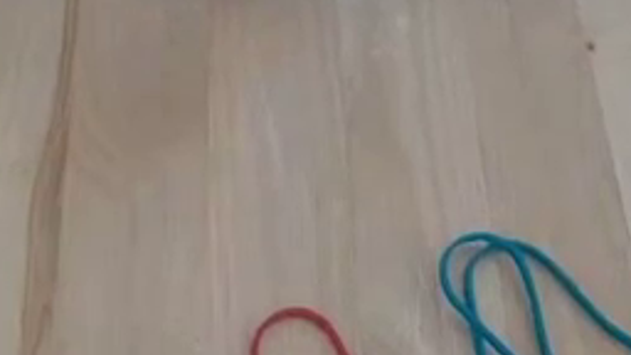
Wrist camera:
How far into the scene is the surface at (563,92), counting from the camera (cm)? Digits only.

30.5

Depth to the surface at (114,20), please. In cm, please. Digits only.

28.4

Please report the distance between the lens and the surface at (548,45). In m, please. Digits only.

0.315

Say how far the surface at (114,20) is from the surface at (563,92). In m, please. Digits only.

0.162

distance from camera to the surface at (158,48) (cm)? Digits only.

28.2

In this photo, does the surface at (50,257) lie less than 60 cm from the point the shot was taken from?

yes

